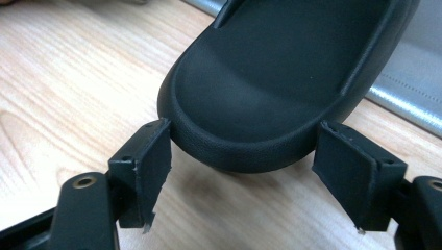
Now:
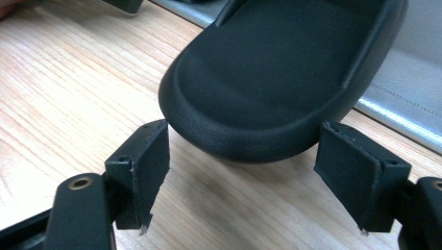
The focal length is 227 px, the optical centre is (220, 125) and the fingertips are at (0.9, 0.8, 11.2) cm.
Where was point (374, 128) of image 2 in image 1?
[380, 114]
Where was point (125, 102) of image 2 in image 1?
[137, 84]
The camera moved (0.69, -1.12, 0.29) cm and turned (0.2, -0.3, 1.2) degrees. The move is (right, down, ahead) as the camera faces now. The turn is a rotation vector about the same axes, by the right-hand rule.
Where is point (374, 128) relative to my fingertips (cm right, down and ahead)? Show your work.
Same point in image 1: (380, 114)
Lens distortion: small
Corrected for the turn = (380, 114) rotated by (-0.2, 0.3, -1.2) degrees = (381, 111)
Disparity in y = 111 - 128 = -17 px
Pixels from centre = 111 - 125 = -14 px
Depth = (focal length * move down - pixels from centre * move ahead) / disparity = (227 * (-1.12) - (-14) * 0.29) / (-17) = (-254.24 - (-4.06)) / (-17) = -250.18 / (-17) = 14.7 cm
Right of the camera = (x - centre x) * depth / focal length = (374 - 220) * 14.7 / 227 = 10.0 cm
Down from the camera = (y - centre y) * depth / focal length = (128 - 125) * 14.7 / 227 = 0.2 cm
From the fingertips = (right, down, depth) - fingertips = (10.0, 0.2, 14.7) - (0.9, 0.8, 11.2) = (9.1, -0.6, 3.5) cm
Between the fingers? no
